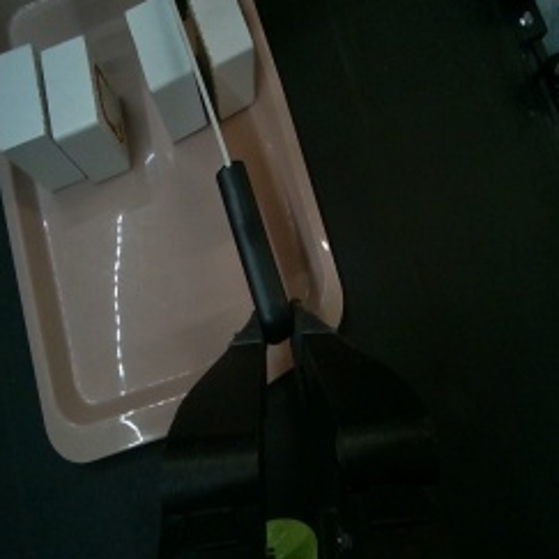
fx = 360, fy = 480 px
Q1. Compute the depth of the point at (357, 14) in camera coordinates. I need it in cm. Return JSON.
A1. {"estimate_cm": 21.2}

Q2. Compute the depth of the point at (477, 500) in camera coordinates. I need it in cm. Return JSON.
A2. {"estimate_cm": 17.6}

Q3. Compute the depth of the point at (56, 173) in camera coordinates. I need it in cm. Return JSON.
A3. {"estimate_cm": 18.0}

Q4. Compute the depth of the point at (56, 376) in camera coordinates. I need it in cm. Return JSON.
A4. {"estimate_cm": 17.0}

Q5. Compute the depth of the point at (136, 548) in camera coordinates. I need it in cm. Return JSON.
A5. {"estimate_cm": 16.9}

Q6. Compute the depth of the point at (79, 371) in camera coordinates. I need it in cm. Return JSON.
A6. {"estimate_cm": 17.8}

